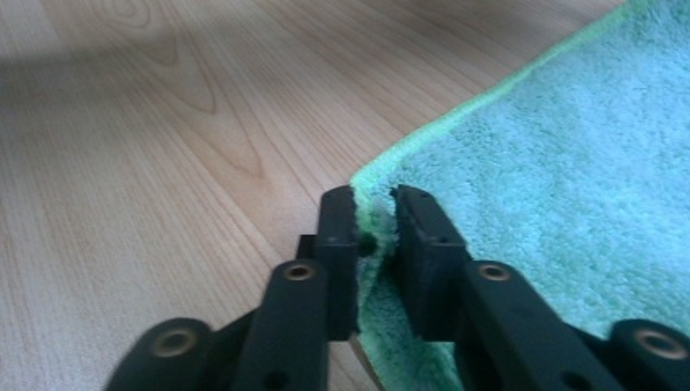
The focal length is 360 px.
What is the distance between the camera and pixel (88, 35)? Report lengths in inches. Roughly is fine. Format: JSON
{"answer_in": 7}
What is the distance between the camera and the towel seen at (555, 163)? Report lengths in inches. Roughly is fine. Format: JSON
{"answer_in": 5}
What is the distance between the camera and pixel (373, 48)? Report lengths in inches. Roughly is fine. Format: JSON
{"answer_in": 7}
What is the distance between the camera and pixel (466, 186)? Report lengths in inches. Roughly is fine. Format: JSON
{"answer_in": 4}
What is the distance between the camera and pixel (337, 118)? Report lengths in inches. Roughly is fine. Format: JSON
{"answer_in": 6}
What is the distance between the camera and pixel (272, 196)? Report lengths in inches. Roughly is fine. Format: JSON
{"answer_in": 5}
